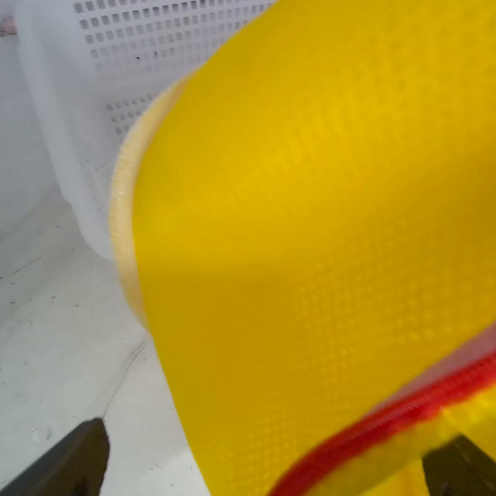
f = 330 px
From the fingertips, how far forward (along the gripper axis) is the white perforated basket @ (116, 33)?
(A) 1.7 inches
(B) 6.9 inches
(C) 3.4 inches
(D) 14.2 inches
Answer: D
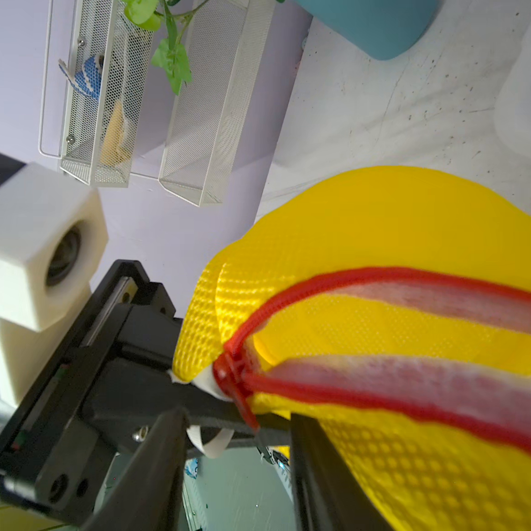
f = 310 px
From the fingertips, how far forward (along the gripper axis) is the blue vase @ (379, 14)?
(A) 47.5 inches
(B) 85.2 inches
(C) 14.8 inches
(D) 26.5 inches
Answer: C
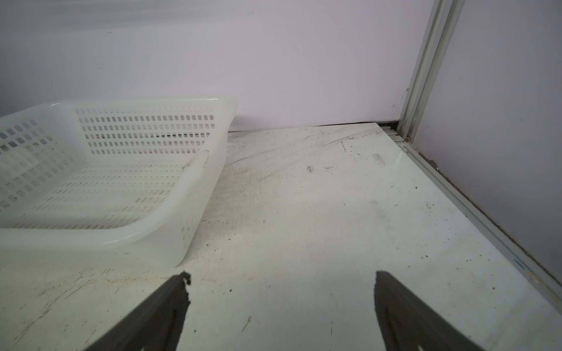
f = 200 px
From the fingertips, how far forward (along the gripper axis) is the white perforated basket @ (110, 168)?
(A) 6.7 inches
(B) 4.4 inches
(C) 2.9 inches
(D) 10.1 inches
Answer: D
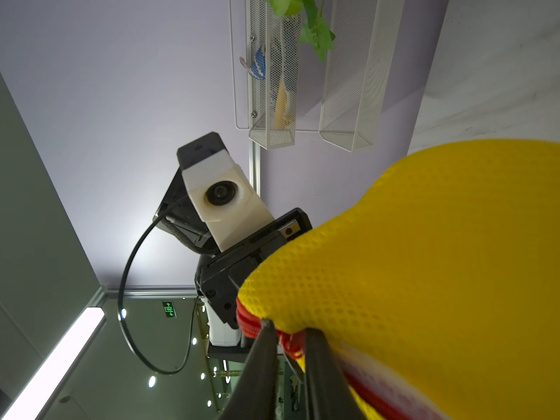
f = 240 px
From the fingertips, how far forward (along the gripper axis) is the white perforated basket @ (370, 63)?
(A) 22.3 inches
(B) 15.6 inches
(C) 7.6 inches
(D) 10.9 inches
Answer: B
